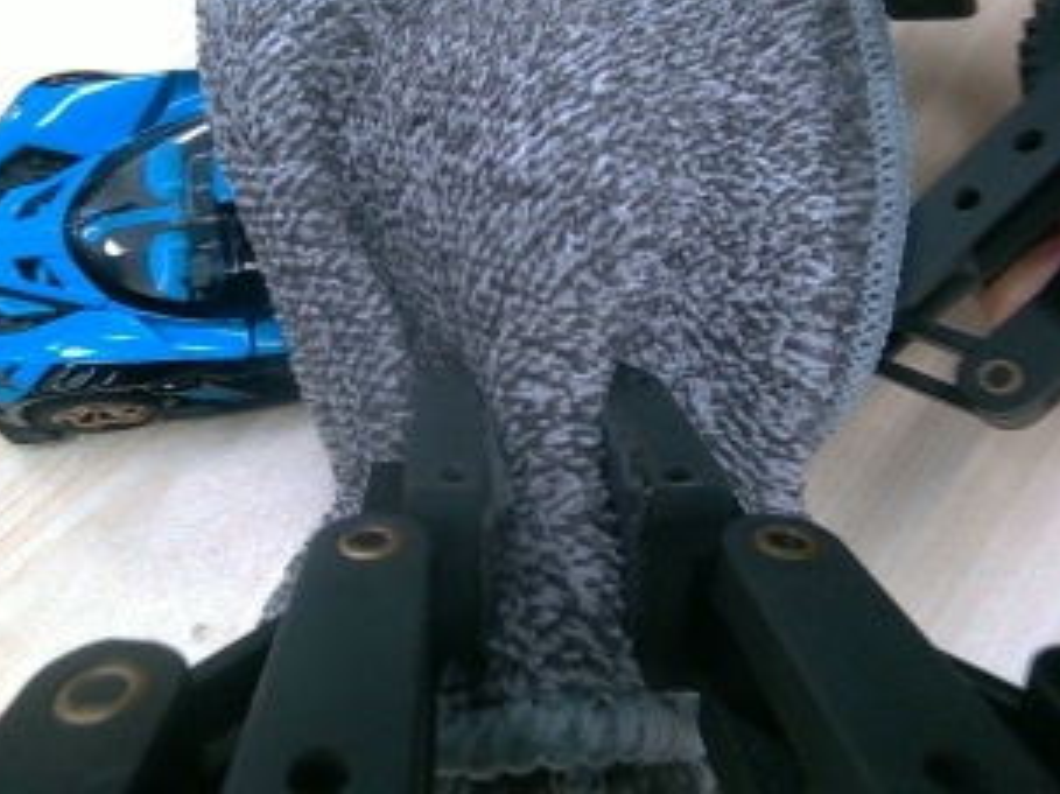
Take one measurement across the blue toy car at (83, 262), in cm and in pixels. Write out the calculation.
Physical size ≈ 6.9 cm
Edge pixels: (25, 88), (139, 426)
Size in pixels = sqrt((139 - 25)^2 + (426 - 88)^2) = 357 px
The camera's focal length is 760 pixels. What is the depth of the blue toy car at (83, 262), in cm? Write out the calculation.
Depth = focal length * physical size / size in pixels = 760 * 6.9 / 357 = 14.7 cm
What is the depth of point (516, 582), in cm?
8.8
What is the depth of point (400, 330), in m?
0.106
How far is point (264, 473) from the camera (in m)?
0.150
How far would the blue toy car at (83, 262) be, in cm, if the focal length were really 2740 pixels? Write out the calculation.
Depth = focal length * physical size / size in pixels = 2740 * 6.9 / 357 = 53.0 cm
